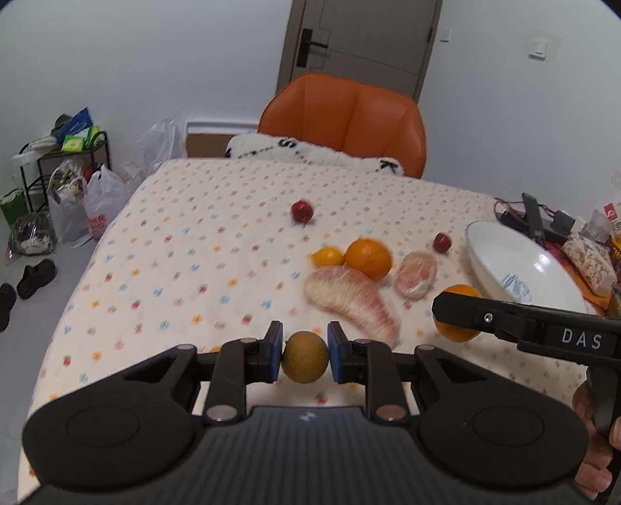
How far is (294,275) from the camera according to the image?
0.257 meters

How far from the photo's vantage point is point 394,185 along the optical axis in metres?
0.488

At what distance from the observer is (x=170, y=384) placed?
68mm

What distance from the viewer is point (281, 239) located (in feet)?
0.971

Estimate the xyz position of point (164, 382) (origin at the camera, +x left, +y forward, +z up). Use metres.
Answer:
(0.040, 0.069, -0.034)

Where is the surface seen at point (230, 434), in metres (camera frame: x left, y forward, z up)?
(0.016, 0.051, -0.037)

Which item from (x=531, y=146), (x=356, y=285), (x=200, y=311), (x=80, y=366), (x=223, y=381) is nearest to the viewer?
(x=223, y=381)

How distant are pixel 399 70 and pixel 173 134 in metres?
1.363

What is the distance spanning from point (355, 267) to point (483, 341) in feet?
0.472

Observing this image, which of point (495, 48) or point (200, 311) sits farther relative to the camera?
point (495, 48)

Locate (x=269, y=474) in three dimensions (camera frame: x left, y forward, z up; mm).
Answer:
(7, 41, -39)

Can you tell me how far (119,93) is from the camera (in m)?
1.190

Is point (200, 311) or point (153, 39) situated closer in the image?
point (200, 311)

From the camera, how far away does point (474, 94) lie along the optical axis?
110.1cm

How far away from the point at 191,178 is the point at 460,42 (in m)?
1.649

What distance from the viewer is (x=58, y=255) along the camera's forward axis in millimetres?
1130

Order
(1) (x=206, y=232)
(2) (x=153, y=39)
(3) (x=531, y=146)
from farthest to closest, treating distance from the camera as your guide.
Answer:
(2) (x=153, y=39) → (3) (x=531, y=146) → (1) (x=206, y=232)

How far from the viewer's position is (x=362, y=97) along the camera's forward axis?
756 mm

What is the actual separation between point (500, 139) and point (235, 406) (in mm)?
1404

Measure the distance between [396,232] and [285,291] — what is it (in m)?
0.184

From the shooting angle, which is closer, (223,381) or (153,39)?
(223,381)

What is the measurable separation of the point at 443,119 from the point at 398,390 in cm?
170.1

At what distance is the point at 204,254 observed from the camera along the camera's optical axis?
0.841ft
